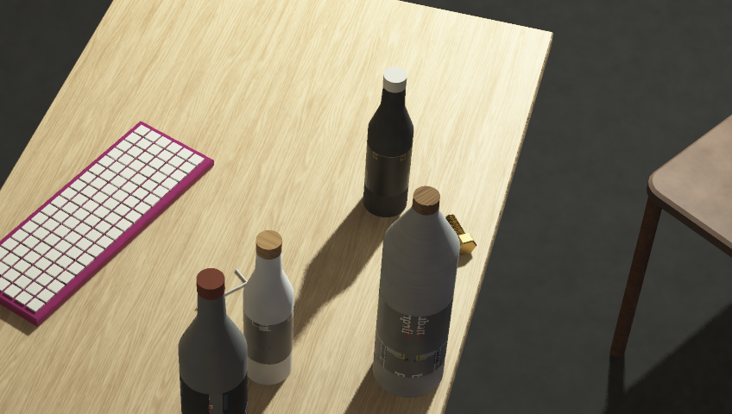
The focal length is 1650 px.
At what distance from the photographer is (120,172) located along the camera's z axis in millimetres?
2235

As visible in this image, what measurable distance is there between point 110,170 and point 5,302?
0.26 meters

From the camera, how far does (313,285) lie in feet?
6.99

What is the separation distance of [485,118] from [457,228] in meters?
0.24

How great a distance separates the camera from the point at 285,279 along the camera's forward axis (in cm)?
191.5

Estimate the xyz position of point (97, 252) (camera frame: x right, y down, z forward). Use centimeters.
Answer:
(-34.7, 5.9, 213.0)

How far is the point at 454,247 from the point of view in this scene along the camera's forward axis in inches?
73.25

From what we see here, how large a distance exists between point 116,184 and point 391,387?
1.610 feet

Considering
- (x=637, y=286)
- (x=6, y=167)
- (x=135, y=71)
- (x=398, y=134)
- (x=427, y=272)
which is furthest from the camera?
(x=6, y=167)

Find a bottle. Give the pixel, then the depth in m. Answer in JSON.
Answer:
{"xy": [268, 314], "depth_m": 1.920}

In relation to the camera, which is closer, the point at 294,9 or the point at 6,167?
the point at 294,9

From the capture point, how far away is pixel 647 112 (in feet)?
11.96

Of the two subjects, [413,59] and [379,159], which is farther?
[413,59]

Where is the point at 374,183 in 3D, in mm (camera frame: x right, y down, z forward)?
(11, -31, 2181)

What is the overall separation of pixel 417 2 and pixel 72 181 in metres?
1.79

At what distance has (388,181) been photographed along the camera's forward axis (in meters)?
2.17

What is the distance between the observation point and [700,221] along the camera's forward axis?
2785mm

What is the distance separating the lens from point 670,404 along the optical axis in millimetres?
3090
